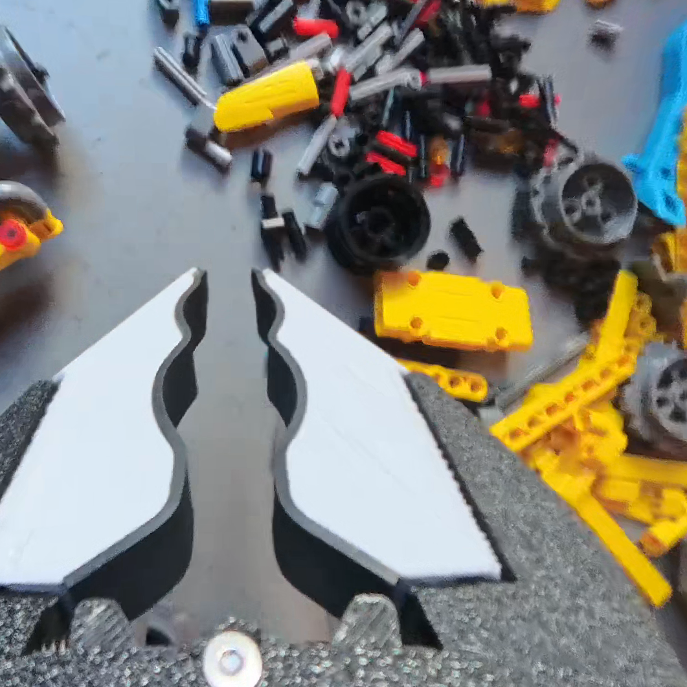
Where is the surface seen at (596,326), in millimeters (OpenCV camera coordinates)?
(90, -7, 221)

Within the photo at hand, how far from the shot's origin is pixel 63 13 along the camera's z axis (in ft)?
0.54

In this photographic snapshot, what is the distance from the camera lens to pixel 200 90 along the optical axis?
175 mm

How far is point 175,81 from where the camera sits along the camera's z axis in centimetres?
17.4

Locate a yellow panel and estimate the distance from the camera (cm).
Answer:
(452, 310), 19.4 cm

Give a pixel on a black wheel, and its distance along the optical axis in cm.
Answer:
(379, 223), 18.9 cm

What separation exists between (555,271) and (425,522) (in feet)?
0.53

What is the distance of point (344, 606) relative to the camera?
2.89 inches

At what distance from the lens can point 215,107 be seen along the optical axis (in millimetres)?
174

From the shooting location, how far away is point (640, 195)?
0.22 meters

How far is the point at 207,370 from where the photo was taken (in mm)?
178

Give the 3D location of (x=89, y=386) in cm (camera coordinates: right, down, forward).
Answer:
(-4.6, 0.8, 8.6)

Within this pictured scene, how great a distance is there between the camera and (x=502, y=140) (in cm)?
20.9
